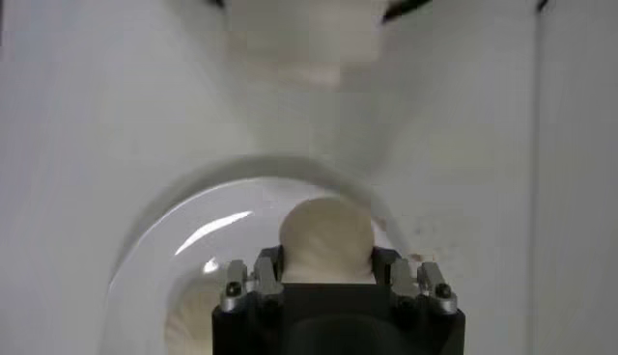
What distance separates the point at (201, 244) from the camera? Report lengths in millimetres. Answer: 352
Of the two, the point at (493, 286) and the point at (48, 258), which one is farther back? Answer: point at (493, 286)
hey which is further back, the point at (205, 288) or the point at (431, 225) Answer: point at (431, 225)
What is the distance between the camera and the point at (272, 102)? Report lengths in millimetres. Answer: 378
